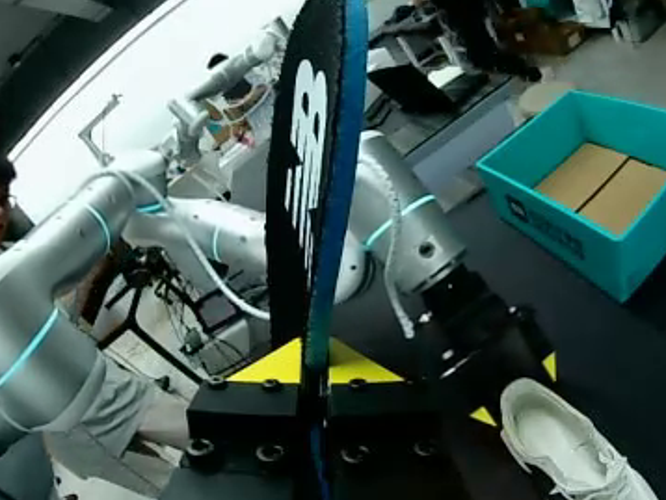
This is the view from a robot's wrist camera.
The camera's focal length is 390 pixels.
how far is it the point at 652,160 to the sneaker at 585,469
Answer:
58 centimetres.
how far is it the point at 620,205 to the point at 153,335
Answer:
344 centimetres.
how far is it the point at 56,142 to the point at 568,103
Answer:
536 centimetres.
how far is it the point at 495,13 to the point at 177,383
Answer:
501 centimetres.
